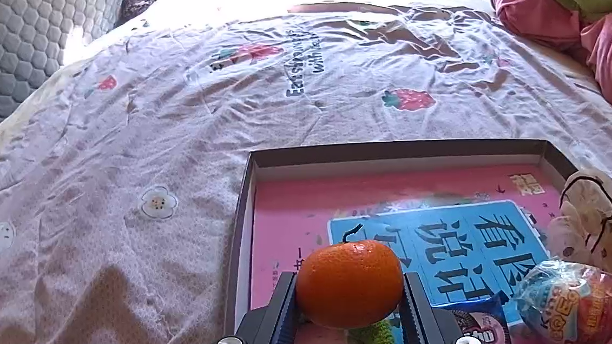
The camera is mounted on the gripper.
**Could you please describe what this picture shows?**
A gripper holds an orange fruit above a shallow box containing a pink and blue item with Chinese characters and some wrapped items, all on a strawberry-print sheet.

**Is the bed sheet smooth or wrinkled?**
The bed sheet is wrinkled.

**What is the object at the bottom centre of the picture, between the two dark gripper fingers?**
An orange citrus fruit.

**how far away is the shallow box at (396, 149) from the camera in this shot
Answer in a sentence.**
Along the camera's viewing axis, the shallow box at (396, 149) is 30.1 cm out.

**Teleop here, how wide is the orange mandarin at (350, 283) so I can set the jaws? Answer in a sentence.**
A gripper closing on the orange mandarin at (350, 283) needs an opening of about 3.5 cm.

